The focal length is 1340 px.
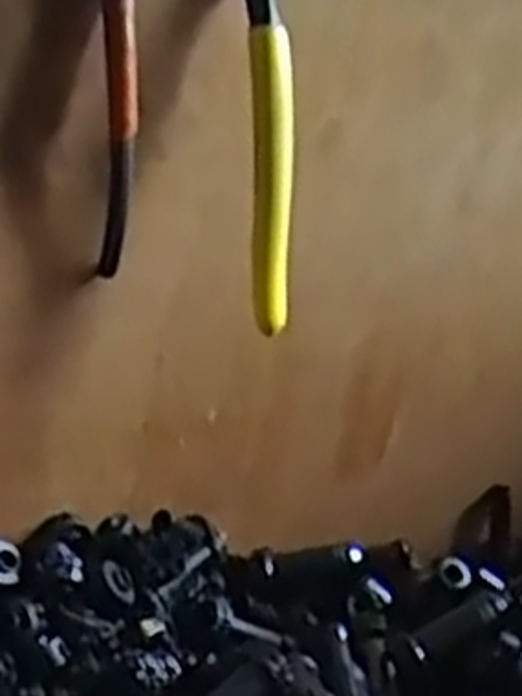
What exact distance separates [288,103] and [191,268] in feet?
0.241

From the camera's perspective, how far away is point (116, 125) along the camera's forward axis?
471mm

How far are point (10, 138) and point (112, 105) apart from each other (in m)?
0.037

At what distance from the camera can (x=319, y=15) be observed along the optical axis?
1.667ft

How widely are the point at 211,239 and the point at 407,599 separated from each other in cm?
17.0

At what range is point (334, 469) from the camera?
607mm

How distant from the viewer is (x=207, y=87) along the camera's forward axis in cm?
49.7

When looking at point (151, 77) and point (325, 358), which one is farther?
point (325, 358)

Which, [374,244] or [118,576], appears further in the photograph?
[374,244]

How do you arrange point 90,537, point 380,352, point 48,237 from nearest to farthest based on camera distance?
point 48,237, point 90,537, point 380,352

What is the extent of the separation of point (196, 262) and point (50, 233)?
0.065 metres

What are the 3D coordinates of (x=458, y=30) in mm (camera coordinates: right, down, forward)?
(74, -120, 540)

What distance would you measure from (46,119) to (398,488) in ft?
0.840

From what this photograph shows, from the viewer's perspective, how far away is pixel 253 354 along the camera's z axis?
55.7 cm

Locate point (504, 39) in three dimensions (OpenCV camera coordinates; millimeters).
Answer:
(93, -118, 549)

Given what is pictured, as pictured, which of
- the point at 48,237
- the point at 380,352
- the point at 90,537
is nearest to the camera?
the point at 48,237

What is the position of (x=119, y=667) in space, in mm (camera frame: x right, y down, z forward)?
(-52, 119, 489)

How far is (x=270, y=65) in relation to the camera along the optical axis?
47.8 cm

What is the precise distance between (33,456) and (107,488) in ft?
0.131

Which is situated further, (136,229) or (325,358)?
(325,358)

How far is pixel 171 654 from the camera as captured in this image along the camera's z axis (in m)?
0.495

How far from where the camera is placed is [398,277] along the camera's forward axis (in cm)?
57.8

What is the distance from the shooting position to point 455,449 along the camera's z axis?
0.637 meters
